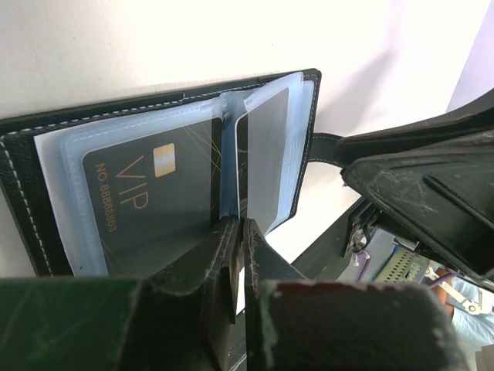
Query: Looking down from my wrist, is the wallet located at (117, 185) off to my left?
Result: yes
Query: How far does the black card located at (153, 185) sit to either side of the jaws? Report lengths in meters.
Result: 0.029 left
